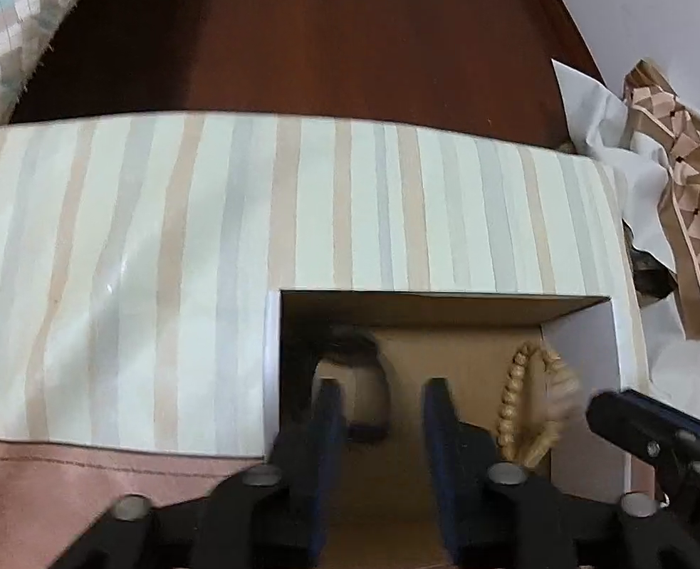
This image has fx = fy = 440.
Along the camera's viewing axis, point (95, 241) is 0.23 metres out.
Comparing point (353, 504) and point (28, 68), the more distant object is point (28, 68).
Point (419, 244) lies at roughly 0.27 metres from the camera.
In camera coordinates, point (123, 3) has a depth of 0.81 metres.
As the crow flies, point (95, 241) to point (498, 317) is 0.24 metres.
